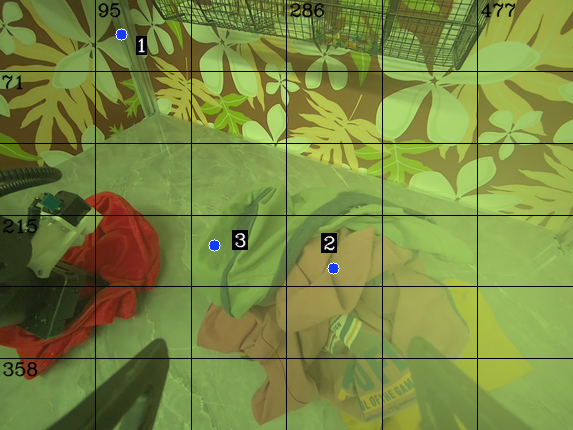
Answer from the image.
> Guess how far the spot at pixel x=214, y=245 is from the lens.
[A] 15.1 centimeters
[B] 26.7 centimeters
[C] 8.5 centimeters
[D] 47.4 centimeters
B
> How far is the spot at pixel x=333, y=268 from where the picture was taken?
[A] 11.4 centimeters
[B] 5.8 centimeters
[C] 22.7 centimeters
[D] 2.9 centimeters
C
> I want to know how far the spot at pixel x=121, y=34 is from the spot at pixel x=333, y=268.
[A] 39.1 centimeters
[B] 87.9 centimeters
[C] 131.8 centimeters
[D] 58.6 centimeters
B
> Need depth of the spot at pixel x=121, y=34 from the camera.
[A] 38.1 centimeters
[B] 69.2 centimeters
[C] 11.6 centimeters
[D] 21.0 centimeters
B
